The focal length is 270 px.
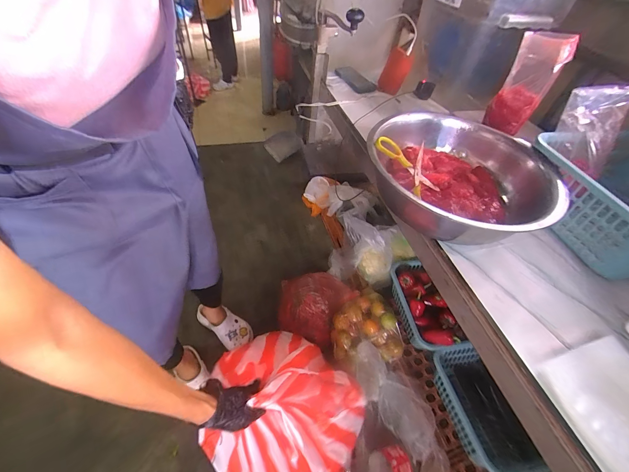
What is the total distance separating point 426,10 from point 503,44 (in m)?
0.248

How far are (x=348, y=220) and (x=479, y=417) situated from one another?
2.340 feet

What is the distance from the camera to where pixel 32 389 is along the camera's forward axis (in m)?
0.935

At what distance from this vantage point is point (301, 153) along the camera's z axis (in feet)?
6.423

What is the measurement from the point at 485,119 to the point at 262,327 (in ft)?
3.210

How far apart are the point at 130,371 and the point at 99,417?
90.2 centimetres

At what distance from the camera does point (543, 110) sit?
3.078 feet

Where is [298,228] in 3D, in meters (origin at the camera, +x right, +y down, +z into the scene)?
(-0.086, -0.040, 1.415)

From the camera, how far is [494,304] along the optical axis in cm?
43.4

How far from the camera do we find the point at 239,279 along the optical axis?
1177 millimetres

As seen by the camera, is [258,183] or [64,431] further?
[258,183]

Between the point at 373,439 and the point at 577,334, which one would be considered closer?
the point at 577,334

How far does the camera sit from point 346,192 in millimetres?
1210

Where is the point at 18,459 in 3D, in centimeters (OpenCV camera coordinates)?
(-86.2, 65.2, 79.4)

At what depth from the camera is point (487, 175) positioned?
62.6 centimetres

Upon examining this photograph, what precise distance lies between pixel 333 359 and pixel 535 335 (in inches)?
23.13

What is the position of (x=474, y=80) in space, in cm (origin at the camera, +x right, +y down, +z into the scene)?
(43.0, -41.6, 73.7)

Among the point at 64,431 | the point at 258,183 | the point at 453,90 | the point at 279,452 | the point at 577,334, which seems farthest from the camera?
the point at 258,183

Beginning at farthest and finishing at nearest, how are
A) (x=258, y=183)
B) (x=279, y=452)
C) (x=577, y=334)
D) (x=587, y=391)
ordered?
1. (x=258, y=183)
2. (x=279, y=452)
3. (x=577, y=334)
4. (x=587, y=391)

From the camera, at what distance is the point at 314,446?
0.553 m

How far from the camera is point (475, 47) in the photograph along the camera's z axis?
27.56 inches

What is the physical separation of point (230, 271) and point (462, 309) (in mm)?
951

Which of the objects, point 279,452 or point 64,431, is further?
point 64,431
